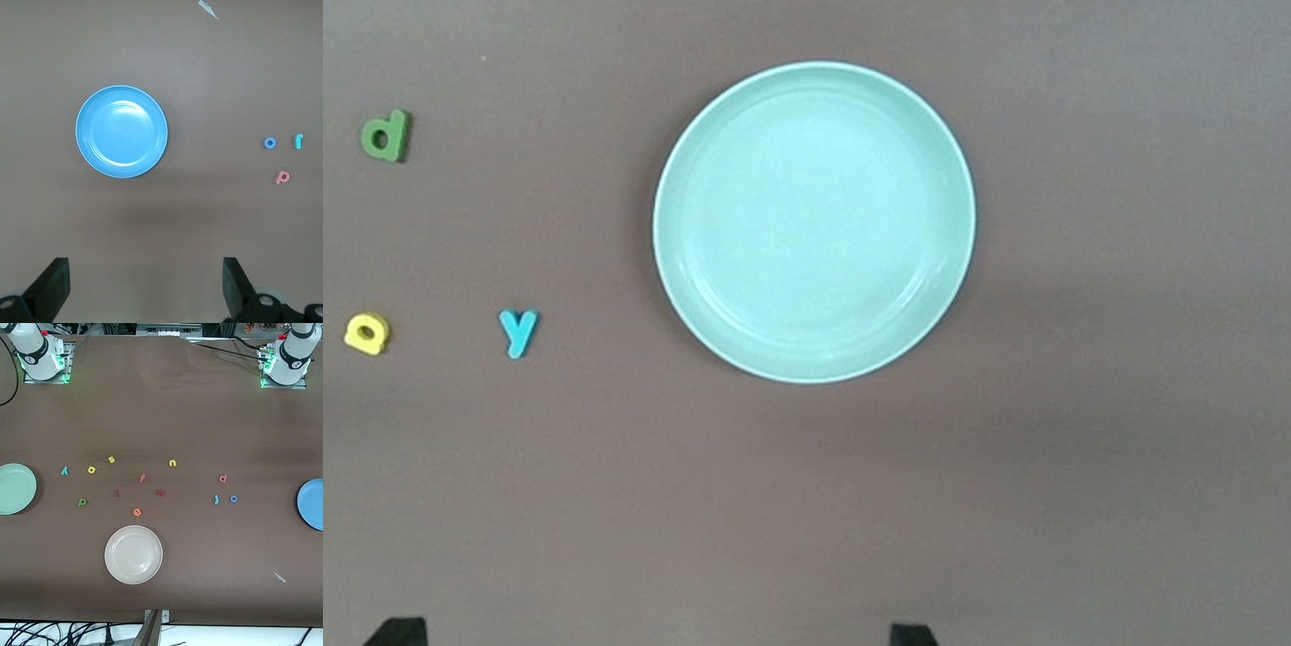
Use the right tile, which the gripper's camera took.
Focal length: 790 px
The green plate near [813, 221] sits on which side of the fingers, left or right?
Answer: right
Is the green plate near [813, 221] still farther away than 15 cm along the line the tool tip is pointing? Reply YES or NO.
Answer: YES
